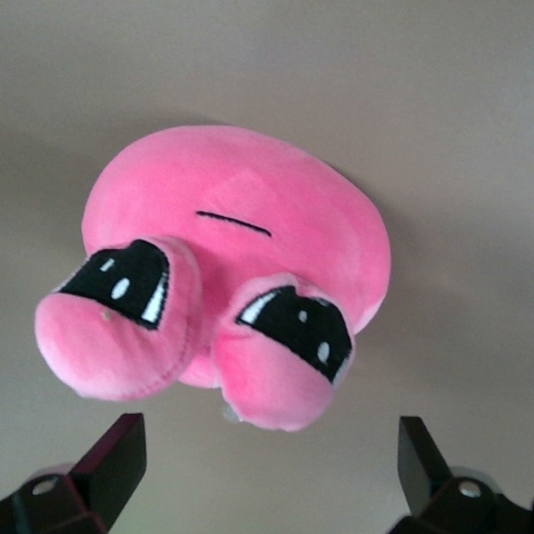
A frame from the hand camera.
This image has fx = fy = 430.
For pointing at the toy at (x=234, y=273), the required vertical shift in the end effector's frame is up.
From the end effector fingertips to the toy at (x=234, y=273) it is 2.5 inches.
